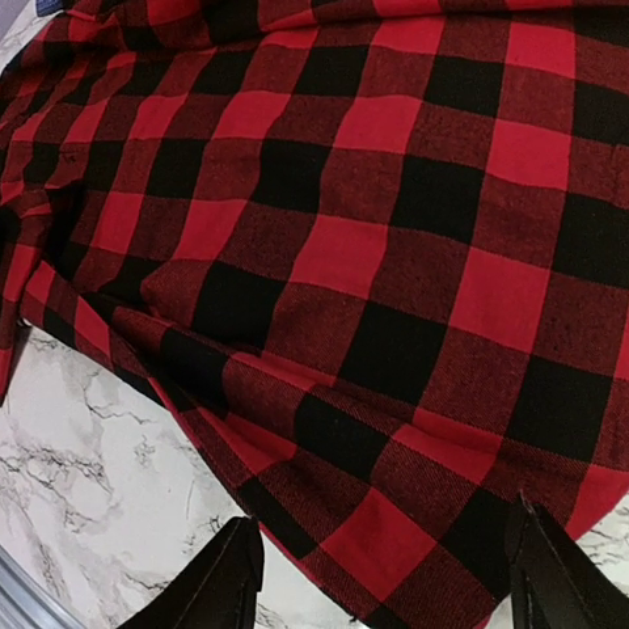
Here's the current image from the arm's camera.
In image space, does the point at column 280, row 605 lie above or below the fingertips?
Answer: below
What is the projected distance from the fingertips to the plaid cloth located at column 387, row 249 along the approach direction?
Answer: 13.8cm
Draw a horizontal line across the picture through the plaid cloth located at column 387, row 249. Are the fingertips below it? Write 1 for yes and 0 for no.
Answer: 1
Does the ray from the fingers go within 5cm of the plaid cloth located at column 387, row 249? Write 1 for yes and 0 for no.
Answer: 1
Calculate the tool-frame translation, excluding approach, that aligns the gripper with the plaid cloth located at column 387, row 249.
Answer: 0.8cm to the right / 2.2cm up
